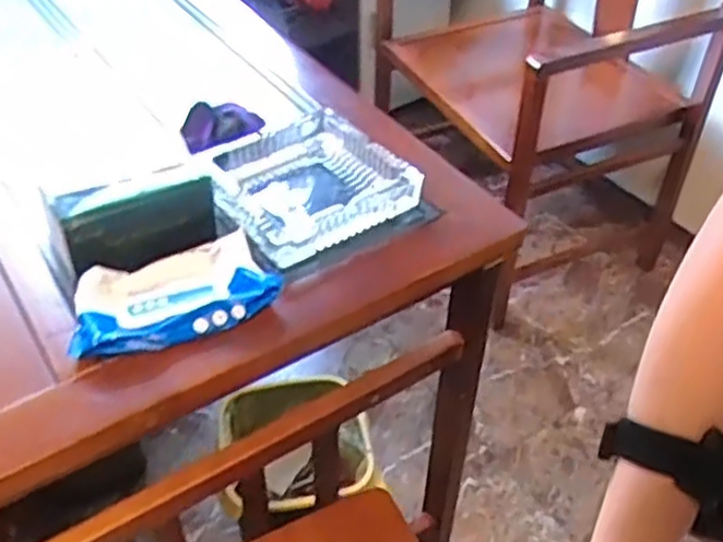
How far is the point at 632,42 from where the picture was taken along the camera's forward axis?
1.27m

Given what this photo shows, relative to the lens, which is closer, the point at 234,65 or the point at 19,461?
the point at 19,461

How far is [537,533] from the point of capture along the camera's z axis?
4.340 ft

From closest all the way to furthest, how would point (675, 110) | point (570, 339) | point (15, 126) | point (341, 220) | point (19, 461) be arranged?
point (19, 461) → point (341, 220) → point (15, 126) → point (675, 110) → point (570, 339)

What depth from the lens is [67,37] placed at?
1.08 metres

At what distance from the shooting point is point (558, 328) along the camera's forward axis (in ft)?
5.41

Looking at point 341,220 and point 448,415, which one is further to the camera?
point 448,415

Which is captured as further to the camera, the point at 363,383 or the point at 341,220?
the point at 363,383

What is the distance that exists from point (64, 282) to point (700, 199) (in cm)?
143.7

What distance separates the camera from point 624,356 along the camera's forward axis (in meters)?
1.61

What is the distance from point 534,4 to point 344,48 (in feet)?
1.53

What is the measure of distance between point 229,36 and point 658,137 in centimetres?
85.4

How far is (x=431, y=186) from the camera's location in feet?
2.63

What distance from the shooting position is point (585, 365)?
5.169 feet

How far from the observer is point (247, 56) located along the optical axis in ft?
3.32

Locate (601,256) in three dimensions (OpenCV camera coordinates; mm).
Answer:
(547, -34, 1752)

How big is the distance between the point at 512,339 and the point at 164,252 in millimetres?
1058

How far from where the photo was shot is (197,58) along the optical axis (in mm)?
1017

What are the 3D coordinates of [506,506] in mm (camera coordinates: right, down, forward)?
(257, 417, 1362)

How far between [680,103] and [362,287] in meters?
1.01

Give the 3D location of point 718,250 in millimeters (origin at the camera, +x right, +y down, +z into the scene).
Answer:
(171, -10, 369)

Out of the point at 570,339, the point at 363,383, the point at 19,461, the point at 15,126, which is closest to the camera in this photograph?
the point at 19,461

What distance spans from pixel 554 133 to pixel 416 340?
1.763 feet
